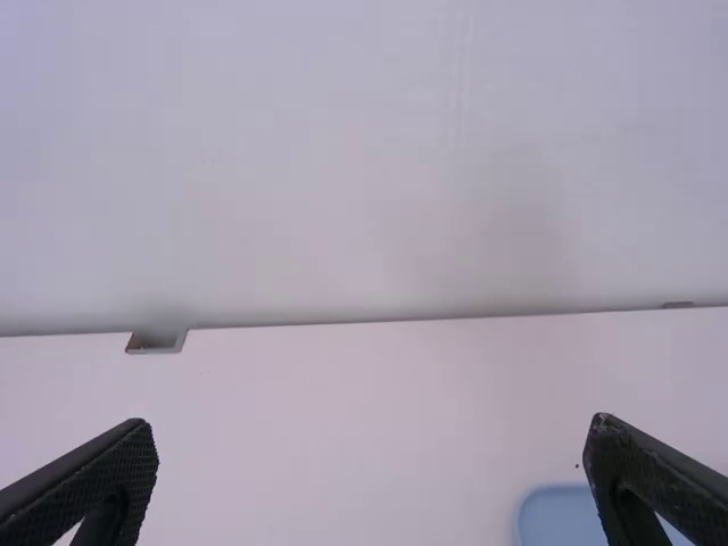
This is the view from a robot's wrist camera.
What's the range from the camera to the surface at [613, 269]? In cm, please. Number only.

45.3

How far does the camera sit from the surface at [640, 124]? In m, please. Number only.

0.349

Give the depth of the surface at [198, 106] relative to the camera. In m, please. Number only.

0.345

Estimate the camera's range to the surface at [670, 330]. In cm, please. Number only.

45.2

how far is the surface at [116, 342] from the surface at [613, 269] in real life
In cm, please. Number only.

54.0

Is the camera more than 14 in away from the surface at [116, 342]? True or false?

True.

